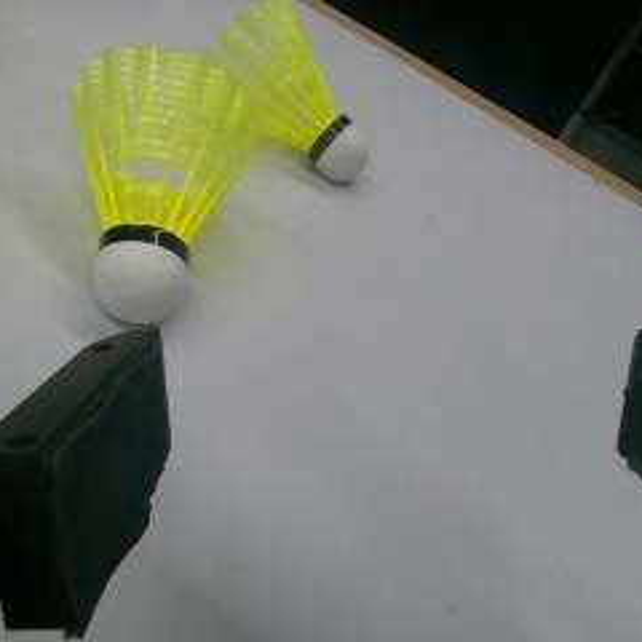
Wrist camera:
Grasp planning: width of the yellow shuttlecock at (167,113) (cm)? 4.7
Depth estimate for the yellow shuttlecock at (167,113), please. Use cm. 17.8
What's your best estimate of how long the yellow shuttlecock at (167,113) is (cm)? 7.5
